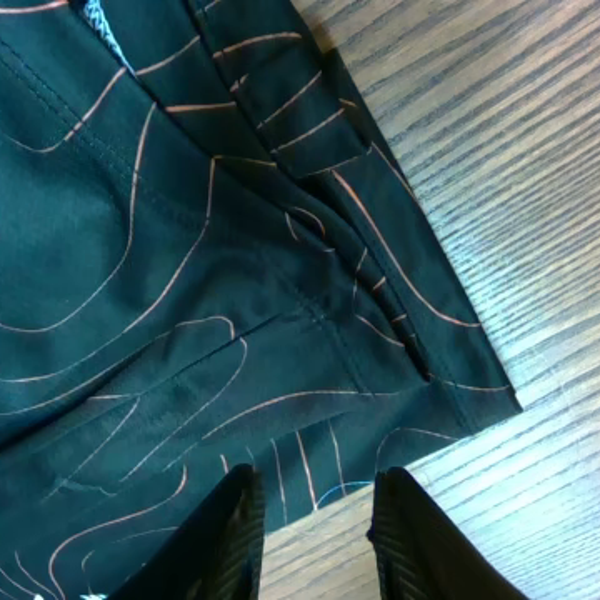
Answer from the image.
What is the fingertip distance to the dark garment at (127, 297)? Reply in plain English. From the end effector fingertips to the dark garment at (127, 297) it is 85 millimeters.
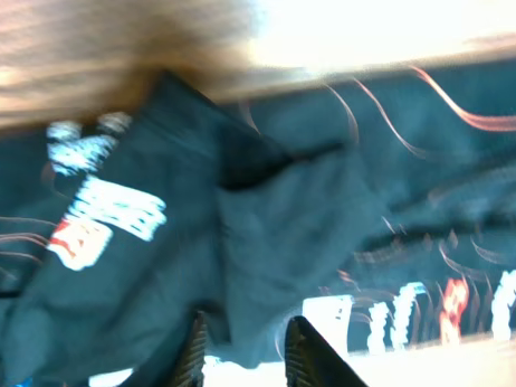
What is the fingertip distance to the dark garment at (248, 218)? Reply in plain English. From the end effector fingertips to the dark garment at (248, 218) it is 64 millimeters.
